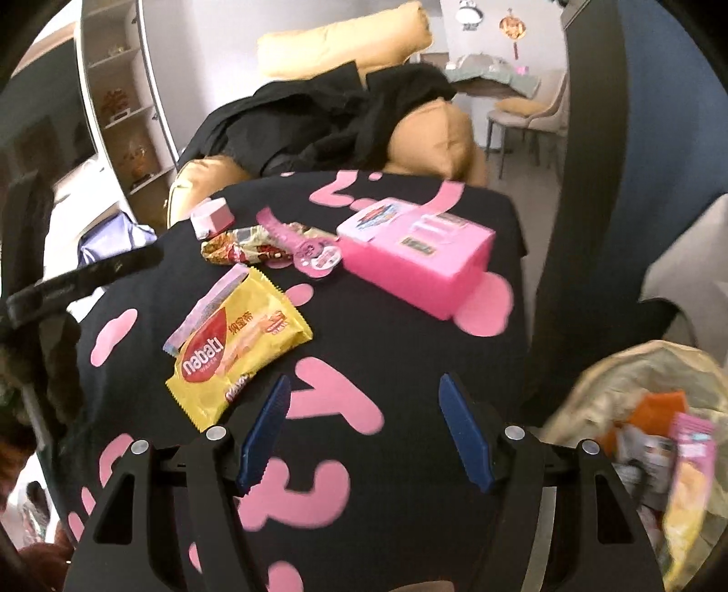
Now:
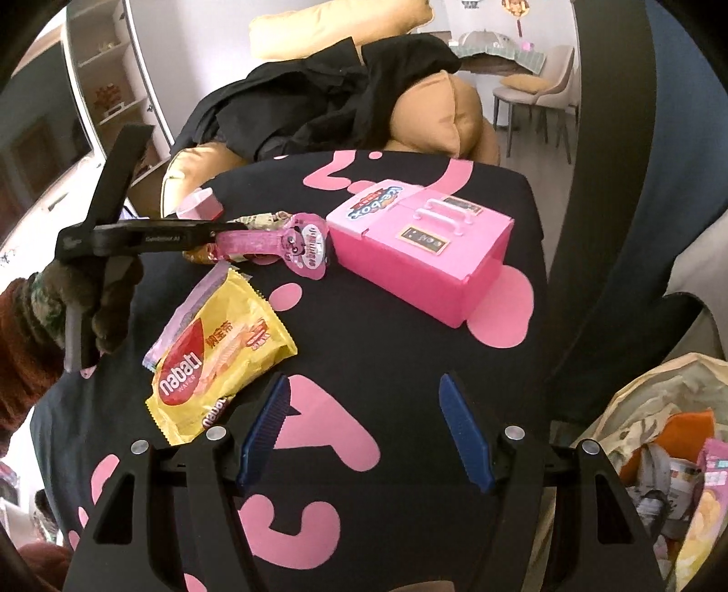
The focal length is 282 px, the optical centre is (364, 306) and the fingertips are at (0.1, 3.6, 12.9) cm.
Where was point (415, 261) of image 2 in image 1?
[411, 263]
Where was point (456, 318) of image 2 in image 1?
[444, 312]
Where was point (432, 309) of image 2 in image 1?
[423, 305]
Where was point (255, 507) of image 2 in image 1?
[271, 471]
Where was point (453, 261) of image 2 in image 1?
[442, 264]
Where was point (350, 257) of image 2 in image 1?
[355, 262]
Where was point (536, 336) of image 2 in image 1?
[516, 328]
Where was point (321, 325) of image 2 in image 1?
[329, 317]
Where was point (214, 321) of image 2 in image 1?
[236, 311]
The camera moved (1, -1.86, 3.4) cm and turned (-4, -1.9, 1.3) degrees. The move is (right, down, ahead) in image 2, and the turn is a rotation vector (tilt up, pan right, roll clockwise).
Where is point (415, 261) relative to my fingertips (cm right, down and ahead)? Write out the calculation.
Match in image 1: (411, 263)
Lens distortion: small
With the camera's turn undone = (411, 263) rotated by (4, 1.9, -1.3) degrees = (420, 241)
Parallax in y = 241 - 261 = -20 px
Pixels from centre = 241 - 306 = -65 px
Depth = (focal length × move down - pixels from centre × move ahead) / parallax = (282 × (-1.86) - (-65) × 3.4) / (-20) = (-524.52 - (-221)) / (-20) = -303.52 / (-20) = 15.2 cm
Right of the camera = (x - centre x) × depth / focal length = (415 - 364) × 15.2 / 282 = 2.7 cm
Down from the camera = (y - centre y) × depth / focal length = (261 - 306) × 15.2 / 282 = -2.4 cm
From the fingertips = (right, down, depth) - fingertips = (2.7, -2.4, 15.2) - (0.1, 3.6, 12.9) = (2.6, -6.0, 2.3) cm
Between the fingers? no
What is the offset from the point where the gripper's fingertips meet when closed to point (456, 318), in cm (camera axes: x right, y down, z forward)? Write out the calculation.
Match in image 1: (444, 312)
Lens distortion: small
With the camera's turn undone = (444, 312) rotated by (4, 1.9, -1.3) degrees = (454, 290)
Parallax in y = 290 - 318 = -28 px
Pixels from centre = 290 - 306 = -16 px
Depth = (focal length × move down - pixels from centre × move ahead) / parallax = (282 × (-1.86) - (-16) × 3.4) / (-28) = (-524.52 - (-54.4)) / (-28) = -470.12 / (-28) = 16.8 cm
Right of the camera ≈ 5.7 cm
Down from the camera ≈ 0.7 cm
From the fingertips = (right, down, depth) - fingertips = (5.7, 0.7, 16.8) - (0.1, 3.6, 12.9) = (5.6, -2.9, 3.9) cm
Between the fingers? no
